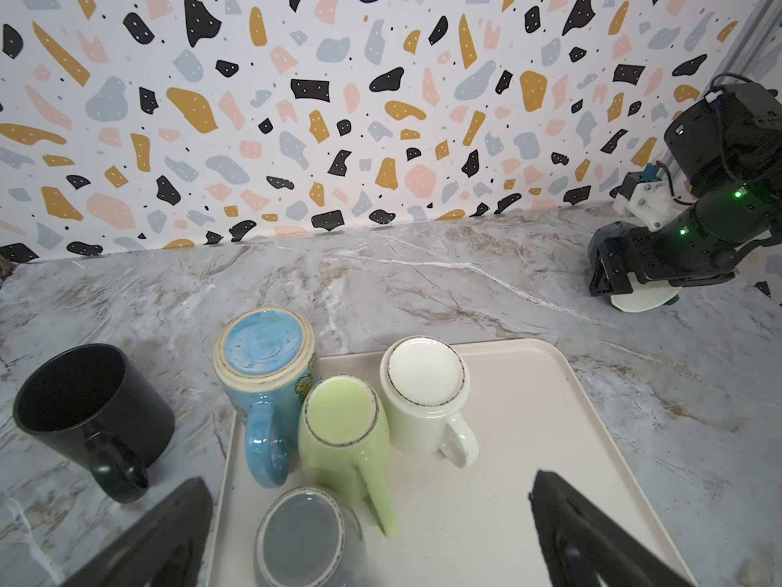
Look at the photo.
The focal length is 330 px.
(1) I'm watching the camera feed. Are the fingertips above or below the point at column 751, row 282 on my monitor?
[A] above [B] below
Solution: [B]
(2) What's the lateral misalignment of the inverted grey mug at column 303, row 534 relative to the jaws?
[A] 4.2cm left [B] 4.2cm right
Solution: [A]
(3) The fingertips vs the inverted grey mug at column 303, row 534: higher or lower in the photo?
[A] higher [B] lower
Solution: [A]
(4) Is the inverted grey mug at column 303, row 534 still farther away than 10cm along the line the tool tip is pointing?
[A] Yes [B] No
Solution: [B]
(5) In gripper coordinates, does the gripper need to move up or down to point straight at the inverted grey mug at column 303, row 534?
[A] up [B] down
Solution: [B]
